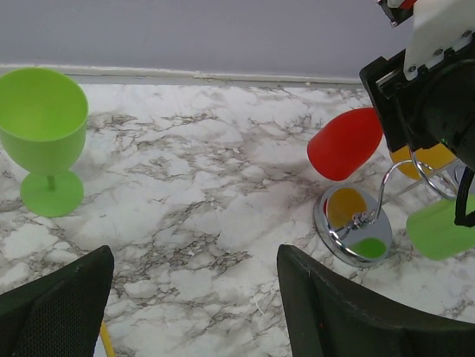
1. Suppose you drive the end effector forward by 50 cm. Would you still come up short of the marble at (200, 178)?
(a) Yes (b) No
(b)
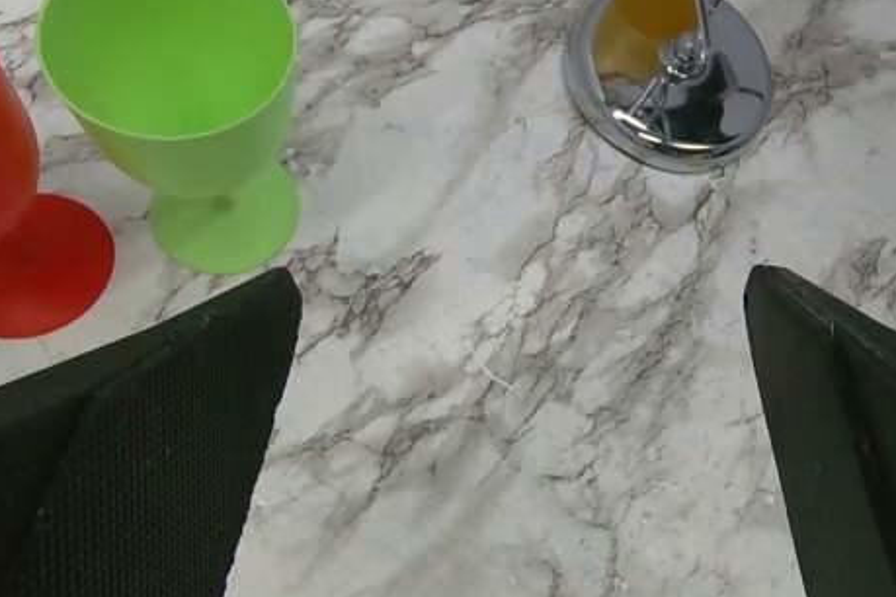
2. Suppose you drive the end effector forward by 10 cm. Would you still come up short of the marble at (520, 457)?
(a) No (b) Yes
(a)
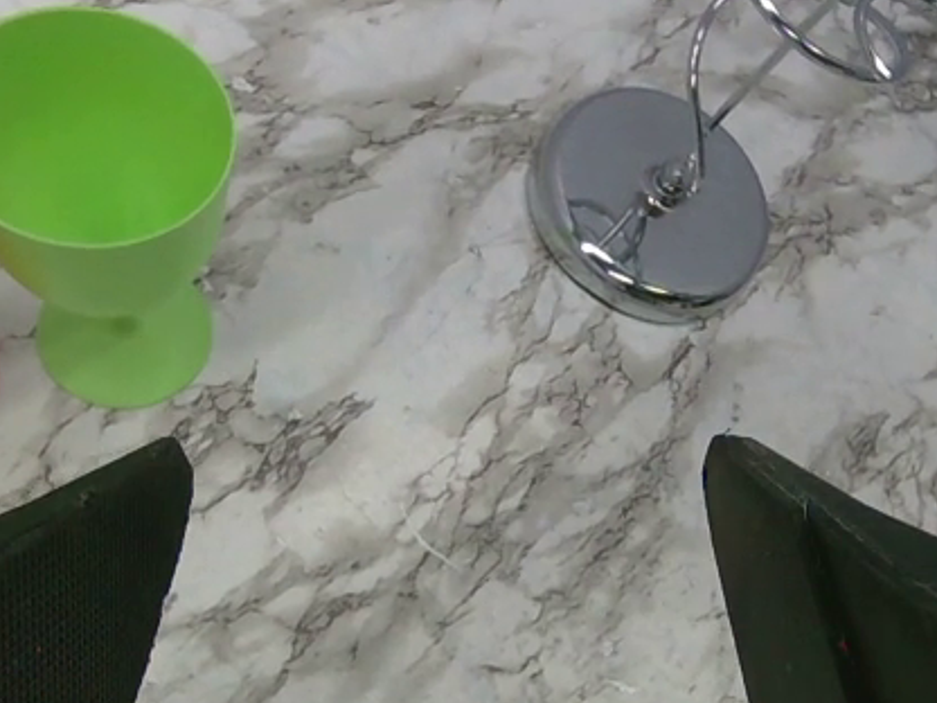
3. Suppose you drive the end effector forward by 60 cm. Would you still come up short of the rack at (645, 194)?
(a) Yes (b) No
(b)
